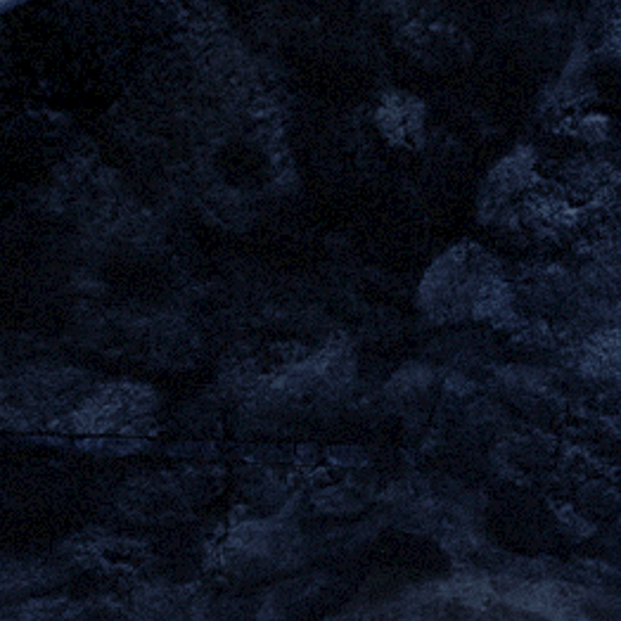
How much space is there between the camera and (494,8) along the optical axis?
122cm

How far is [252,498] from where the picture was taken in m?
1.32

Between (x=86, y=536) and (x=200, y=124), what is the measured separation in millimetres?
643

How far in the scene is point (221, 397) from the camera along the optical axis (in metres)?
1.24

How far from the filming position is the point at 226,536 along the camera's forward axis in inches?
51.9

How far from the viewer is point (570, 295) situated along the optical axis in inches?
55.6

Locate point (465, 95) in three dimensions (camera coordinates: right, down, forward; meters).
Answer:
(0.25, -0.32, 1.25)

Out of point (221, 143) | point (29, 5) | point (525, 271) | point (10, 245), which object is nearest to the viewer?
point (29, 5)

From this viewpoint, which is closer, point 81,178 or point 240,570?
point 81,178

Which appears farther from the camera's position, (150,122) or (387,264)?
(387,264)

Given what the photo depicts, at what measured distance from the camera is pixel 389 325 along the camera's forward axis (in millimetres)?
1370

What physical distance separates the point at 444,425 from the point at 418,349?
17cm

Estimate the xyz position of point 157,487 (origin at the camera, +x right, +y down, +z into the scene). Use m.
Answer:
(-0.25, 0.29, 1.22)

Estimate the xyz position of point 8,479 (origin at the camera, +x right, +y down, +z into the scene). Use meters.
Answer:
(-0.43, 0.25, 1.10)

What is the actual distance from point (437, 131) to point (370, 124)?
13cm

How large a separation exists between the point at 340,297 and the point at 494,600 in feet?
2.48

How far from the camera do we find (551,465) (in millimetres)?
1462

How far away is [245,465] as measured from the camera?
129 centimetres

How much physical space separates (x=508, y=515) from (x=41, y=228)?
102 cm

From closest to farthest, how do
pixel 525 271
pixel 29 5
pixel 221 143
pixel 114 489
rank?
pixel 29 5 < pixel 221 143 < pixel 114 489 < pixel 525 271

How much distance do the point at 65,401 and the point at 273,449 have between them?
385mm

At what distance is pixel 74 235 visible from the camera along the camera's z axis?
3.36ft

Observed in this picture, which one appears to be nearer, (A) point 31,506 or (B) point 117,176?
(B) point 117,176
